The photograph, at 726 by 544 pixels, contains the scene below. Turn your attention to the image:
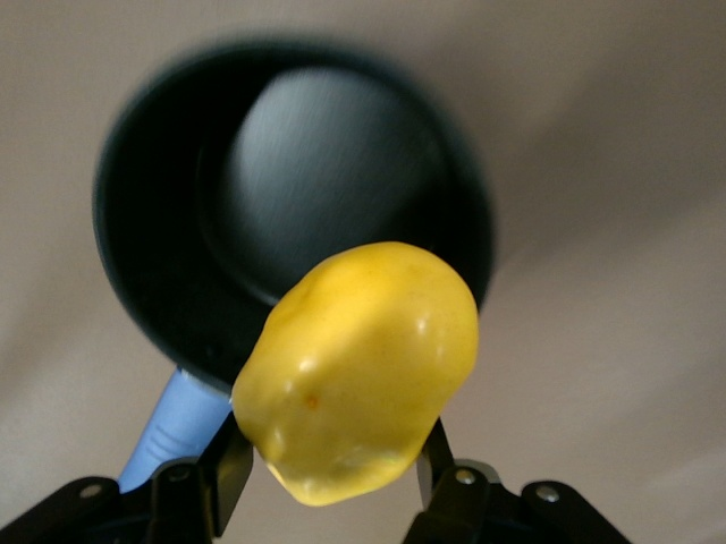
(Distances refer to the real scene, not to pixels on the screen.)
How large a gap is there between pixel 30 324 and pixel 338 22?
30.2 cm

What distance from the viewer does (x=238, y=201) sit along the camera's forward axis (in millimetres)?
244

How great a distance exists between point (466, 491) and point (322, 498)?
0.05 metres

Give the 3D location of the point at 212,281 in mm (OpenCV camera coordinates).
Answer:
(-85, 4, 244)

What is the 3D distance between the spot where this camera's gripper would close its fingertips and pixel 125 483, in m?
0.10

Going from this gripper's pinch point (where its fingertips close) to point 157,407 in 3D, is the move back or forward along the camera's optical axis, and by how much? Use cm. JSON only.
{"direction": "forward", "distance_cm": 4.2}

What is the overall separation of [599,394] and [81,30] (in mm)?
392

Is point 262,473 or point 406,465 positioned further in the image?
point 262,473

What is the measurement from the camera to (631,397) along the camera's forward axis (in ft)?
1.00

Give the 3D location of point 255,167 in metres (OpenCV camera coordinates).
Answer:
(-0.060, -0.058, 0.237)

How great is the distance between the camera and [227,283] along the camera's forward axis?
25.0 centimetres

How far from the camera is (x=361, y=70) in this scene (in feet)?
0.70

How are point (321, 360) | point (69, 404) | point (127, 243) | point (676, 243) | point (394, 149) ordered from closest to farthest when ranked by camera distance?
1. point (321, 360)
2. point (127, 243)
3. point (394, 149)
4. point (676, 243)
5. point (69, 404)

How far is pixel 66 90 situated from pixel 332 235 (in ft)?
0.57

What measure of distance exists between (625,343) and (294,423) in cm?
25.2

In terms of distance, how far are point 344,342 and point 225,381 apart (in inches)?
3.73

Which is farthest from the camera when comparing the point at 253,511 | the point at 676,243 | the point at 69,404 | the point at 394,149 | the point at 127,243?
the point at 253,511

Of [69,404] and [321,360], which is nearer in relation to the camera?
[321,360]

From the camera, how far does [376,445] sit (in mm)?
128

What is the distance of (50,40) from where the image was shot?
0.781 feet

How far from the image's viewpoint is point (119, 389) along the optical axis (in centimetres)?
33.8

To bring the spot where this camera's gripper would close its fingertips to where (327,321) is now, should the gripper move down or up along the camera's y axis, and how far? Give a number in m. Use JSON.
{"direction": "up", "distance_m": 0.046}

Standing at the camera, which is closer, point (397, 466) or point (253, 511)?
point (397, 466)

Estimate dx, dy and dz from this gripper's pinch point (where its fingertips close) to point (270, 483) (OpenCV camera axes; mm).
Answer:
(-70, 117, 205)

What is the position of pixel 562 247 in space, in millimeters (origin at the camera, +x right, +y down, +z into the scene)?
(119, -16, 265)

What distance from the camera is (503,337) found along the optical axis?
0.962ft

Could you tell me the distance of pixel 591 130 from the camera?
236mm
